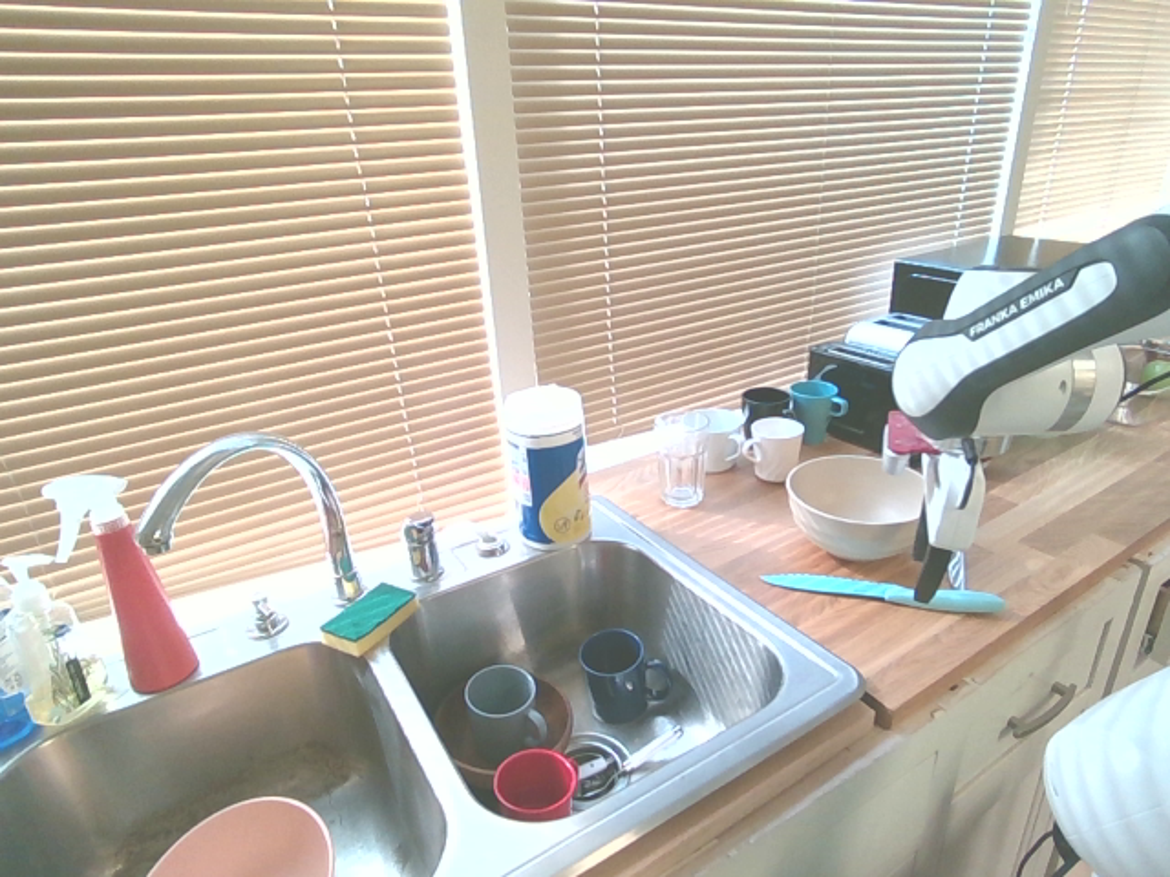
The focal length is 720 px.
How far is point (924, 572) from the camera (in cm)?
75.6
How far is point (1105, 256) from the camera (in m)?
0.440
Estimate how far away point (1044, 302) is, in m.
0.480
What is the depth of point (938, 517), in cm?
68.3
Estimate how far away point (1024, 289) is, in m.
0.496
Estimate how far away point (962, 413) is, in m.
0.569
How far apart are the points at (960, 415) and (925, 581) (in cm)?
26.3
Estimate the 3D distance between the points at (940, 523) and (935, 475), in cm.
8.0
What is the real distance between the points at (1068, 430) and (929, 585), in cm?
23.6
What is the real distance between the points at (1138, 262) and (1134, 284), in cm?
1.3
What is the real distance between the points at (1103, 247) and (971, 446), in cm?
28.5
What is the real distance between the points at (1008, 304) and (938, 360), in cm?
7.3
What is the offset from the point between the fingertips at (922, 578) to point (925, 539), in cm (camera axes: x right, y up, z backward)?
1.5, 4.0, -2.3
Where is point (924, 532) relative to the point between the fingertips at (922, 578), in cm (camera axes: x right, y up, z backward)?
1.1, 4.9, -2.0
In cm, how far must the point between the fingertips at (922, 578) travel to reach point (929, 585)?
5.7
